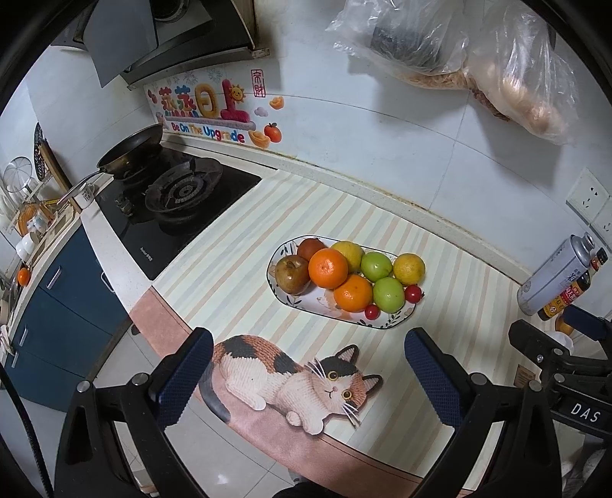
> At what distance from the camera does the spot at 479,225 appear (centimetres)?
around 41.4 cm
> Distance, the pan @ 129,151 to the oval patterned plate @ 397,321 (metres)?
around 0.896 m
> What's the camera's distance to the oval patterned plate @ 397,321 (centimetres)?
around 36.2 cm
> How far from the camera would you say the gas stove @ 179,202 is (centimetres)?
around 55.2 cm
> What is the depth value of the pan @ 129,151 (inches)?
around 21.8 in
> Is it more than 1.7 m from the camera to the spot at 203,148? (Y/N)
N
